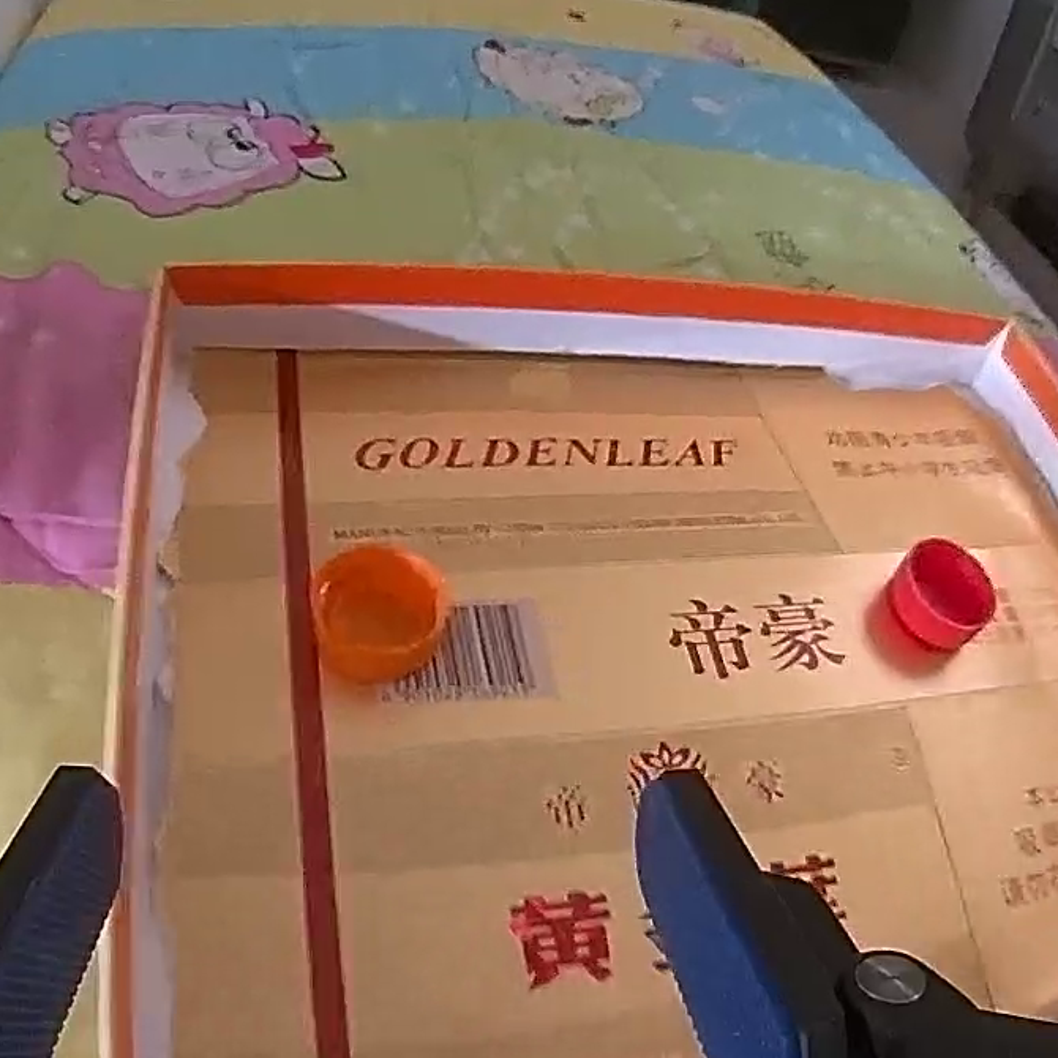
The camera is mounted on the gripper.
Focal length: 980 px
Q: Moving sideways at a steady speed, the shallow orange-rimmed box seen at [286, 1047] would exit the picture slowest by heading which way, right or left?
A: Right
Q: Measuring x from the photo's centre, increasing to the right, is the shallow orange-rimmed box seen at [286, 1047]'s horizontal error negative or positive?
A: Negative
